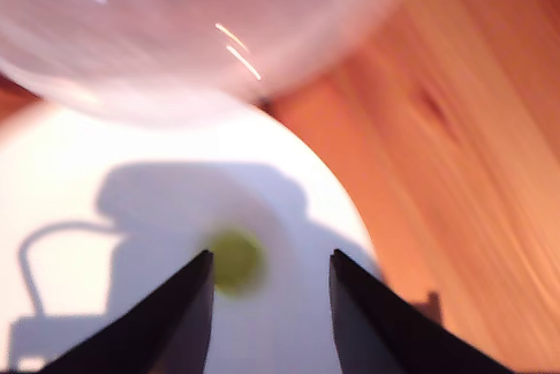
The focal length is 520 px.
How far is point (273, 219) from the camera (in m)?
0.25
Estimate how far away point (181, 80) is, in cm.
26.8
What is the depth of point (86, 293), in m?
0.24
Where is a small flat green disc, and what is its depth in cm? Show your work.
Position in the image: (235, 262)
Edge pixels: (231, 229), (244, 293)
Size in pixels = sqrt((244 - 231)^2 + (293 - 229)^2) = 65 px
Physical size: about 3.0 cm
Depth = focal length * physical size / size in pixels = 520 * 3.0 / 65 = 24.0 cm
